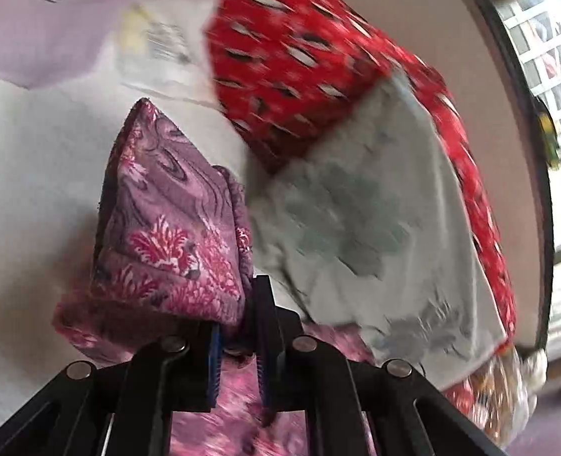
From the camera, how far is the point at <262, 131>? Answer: Roughly 398 mm.
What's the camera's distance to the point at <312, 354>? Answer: About 73 mm.
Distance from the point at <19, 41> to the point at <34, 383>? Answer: roughly 250 mm
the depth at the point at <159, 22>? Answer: Around 261 mm.
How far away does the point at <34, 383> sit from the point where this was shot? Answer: Close to 132 mm.
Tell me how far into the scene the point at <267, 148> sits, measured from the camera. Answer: Its depth is about 413 mm.
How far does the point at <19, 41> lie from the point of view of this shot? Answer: 133 mm, roughly.
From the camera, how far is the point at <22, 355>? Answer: 132 mm.
